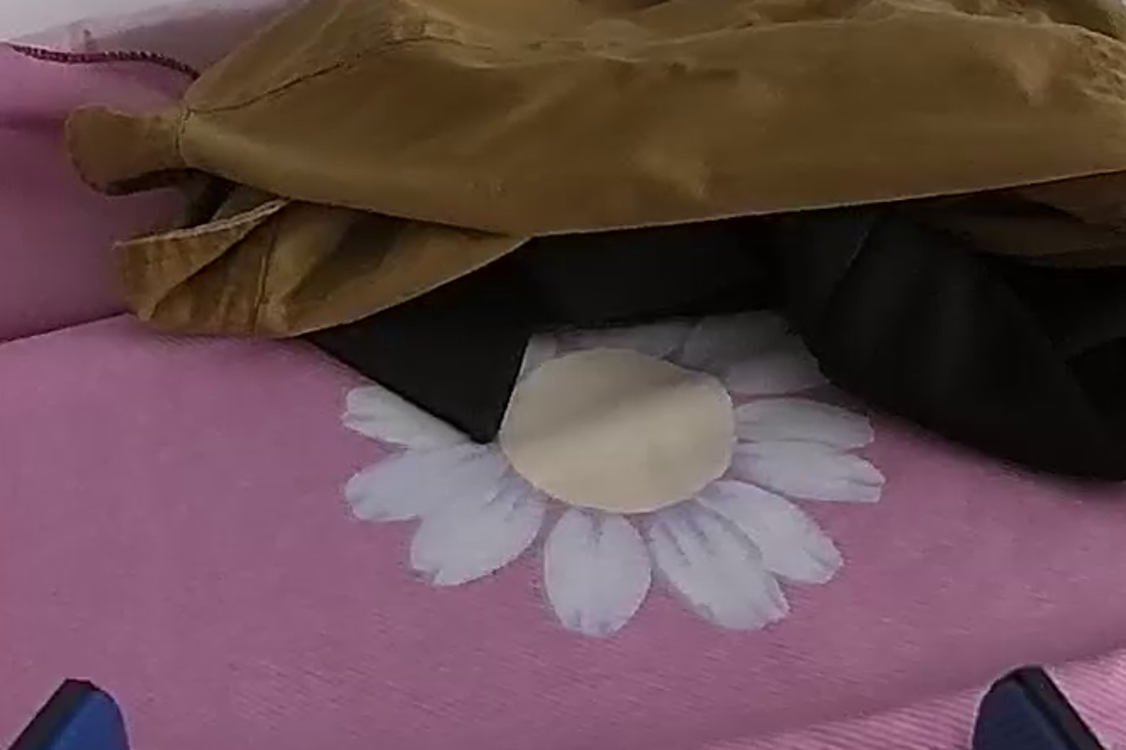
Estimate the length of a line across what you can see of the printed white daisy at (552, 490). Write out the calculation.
Actual span ≈ 13.8 cm
Opposite edges: (352, 510), (867, 461)
Span in pixels = √((867 − 352)² + (510 − 461)²) = 517 px
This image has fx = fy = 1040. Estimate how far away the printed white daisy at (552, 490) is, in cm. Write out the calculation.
Depth = focal length × actual span ÷ span in pixels = 1040 × 13.8 ÷ 517 = 27.8 cm
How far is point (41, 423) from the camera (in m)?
0.27
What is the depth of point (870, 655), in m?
0.23
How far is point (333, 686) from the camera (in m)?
0.22
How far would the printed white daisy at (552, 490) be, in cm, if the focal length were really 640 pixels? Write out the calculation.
Depth = focal length × actual span ÷ span in pixels = 640 × 13.8 ÷ 517 = 17.1 cm
